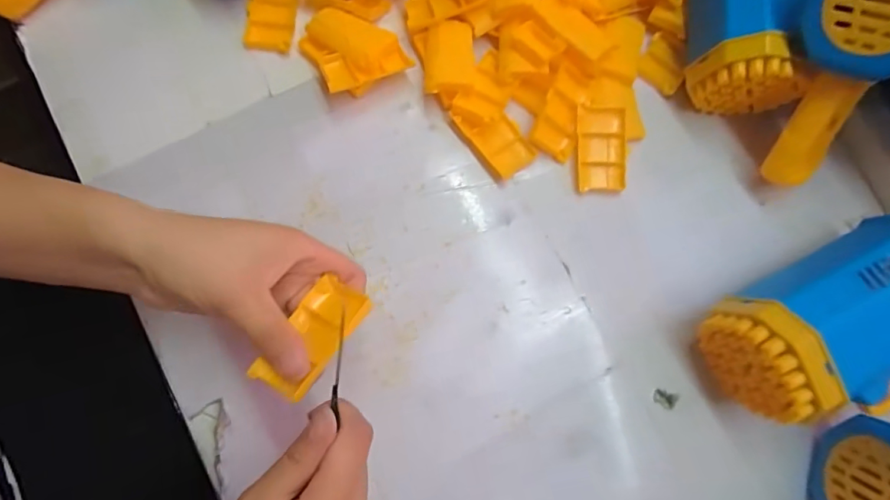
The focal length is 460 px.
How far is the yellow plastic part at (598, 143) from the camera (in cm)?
34.8
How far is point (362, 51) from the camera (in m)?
0.342
